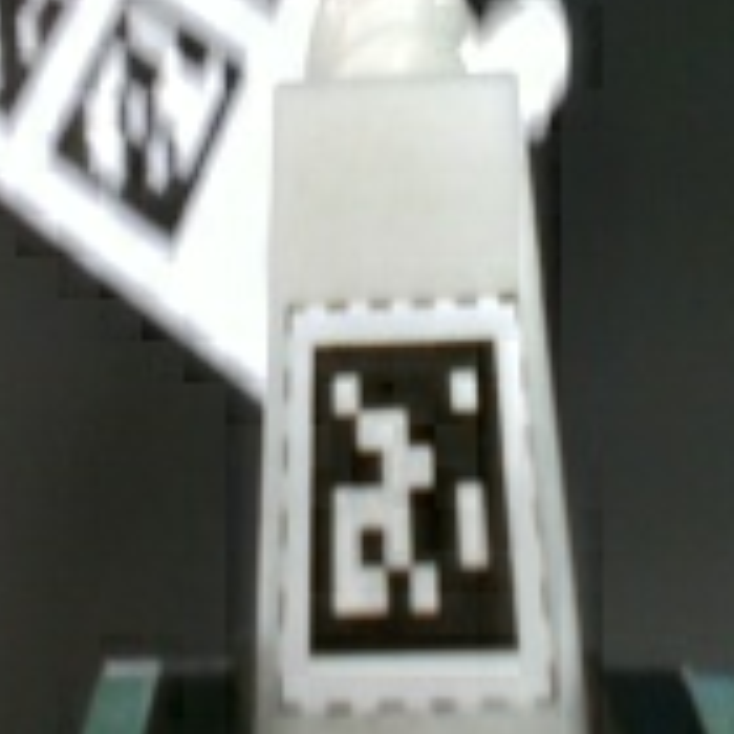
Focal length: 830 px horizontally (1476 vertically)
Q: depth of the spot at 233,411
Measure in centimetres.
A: 24.5 cm
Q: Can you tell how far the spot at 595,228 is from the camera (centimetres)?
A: 26.3 cm
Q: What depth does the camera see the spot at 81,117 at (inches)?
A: 10.8 in
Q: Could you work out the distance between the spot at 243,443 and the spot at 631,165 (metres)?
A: 0.135 m
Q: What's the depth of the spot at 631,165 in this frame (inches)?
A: 10.6 in
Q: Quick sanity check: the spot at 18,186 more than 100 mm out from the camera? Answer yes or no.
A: yes
